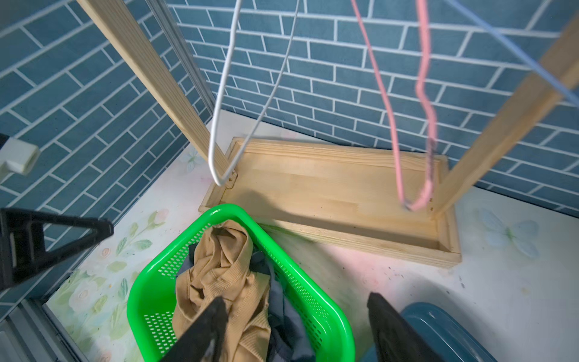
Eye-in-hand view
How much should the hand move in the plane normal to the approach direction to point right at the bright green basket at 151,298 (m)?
You'd move 0.281 m left and 0.274 m down.

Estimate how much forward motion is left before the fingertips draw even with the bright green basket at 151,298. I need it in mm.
204 mm.

